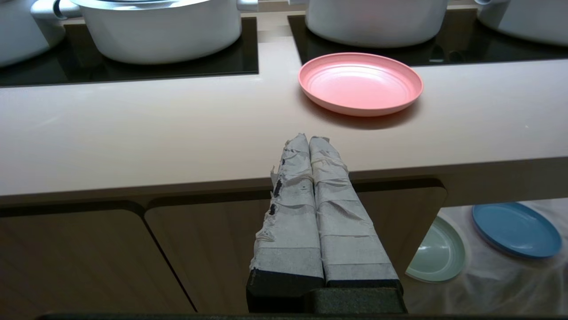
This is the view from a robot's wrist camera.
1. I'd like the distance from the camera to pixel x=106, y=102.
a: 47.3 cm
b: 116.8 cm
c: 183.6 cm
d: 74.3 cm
a
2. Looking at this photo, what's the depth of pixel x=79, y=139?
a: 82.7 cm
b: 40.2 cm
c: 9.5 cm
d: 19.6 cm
b
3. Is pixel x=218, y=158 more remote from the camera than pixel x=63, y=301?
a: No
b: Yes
a
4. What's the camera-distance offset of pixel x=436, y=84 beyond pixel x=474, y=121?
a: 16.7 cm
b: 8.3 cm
b
